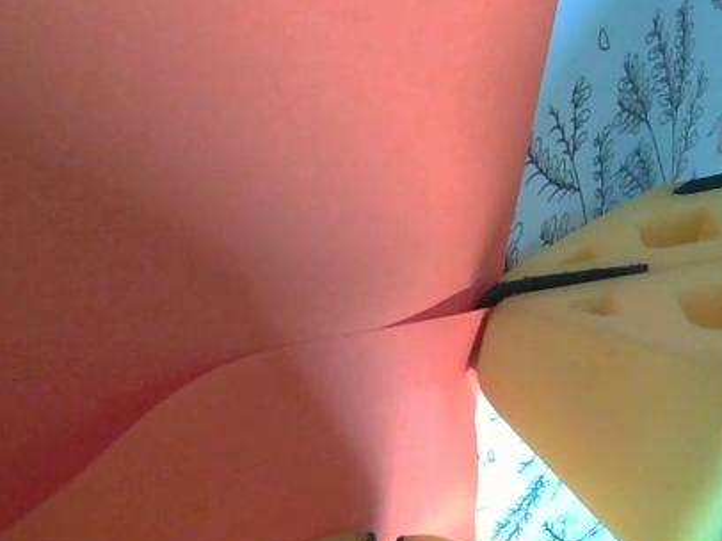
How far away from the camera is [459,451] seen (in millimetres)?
104

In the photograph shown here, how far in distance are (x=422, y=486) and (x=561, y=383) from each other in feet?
0.088

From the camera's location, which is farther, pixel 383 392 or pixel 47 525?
pixel 383 392

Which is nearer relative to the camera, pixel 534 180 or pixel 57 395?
pixel 57 395

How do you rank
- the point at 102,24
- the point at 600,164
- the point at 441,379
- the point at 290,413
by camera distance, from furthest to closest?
the point at 600,164, the point at 441,379, the point at 290,413, the point at 102,24

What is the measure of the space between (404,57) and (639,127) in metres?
0.064

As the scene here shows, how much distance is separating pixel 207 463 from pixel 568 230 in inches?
2.83

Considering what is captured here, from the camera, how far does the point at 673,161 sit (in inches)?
5.37

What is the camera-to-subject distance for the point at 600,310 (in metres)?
0.087

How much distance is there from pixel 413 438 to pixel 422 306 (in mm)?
19

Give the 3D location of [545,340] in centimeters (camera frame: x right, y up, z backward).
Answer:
(2.3, -0.9, -8.6)

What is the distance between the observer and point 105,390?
5.8cm

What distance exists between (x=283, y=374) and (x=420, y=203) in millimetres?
27

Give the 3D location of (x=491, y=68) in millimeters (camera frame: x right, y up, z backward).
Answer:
(16, 25, -86)

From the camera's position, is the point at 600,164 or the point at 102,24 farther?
the point at 600,164

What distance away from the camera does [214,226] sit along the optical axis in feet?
0.205

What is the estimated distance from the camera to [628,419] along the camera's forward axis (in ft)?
0.258

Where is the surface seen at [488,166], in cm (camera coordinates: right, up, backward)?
(1.7, 1.3, -9.1)

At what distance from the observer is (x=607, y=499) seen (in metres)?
0.084

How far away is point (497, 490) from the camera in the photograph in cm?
12.3

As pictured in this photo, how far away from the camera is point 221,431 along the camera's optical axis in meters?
0.068

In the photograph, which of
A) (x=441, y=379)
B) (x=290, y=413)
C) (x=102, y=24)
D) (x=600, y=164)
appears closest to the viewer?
(x=102, y=24)
